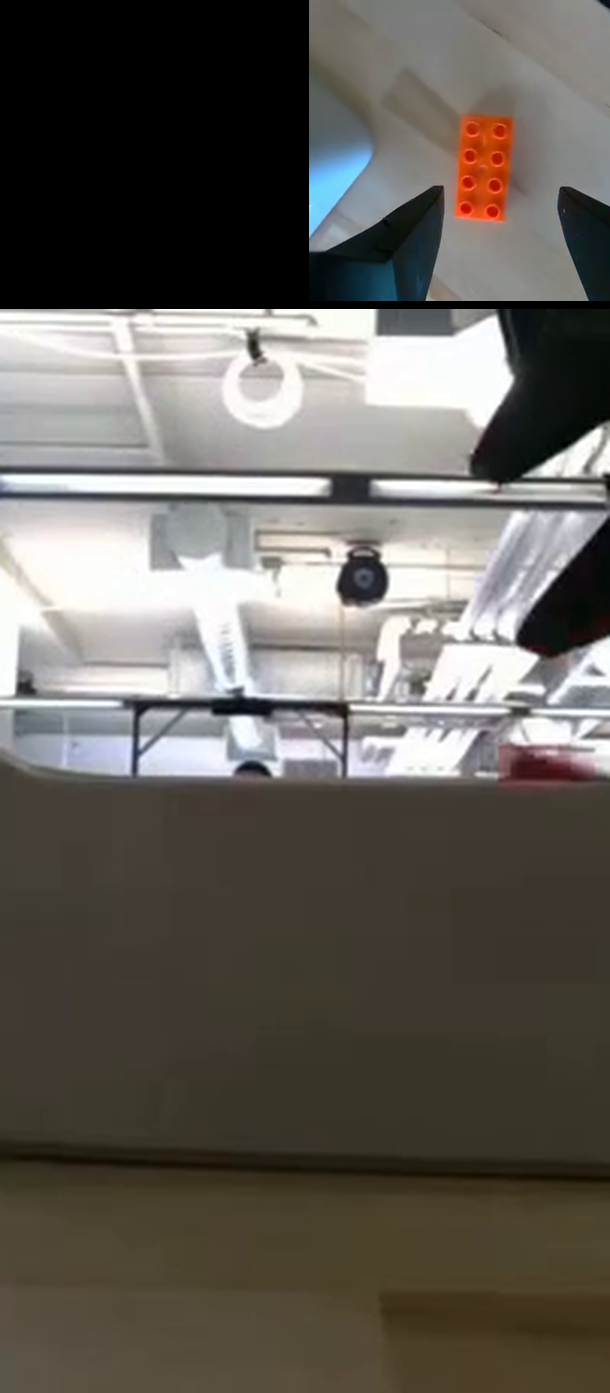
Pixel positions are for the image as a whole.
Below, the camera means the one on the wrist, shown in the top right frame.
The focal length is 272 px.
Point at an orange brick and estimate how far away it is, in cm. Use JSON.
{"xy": [484, 168], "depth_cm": 16.3}
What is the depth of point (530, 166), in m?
0.18
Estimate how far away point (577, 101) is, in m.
0.18
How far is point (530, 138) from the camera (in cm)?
18.1
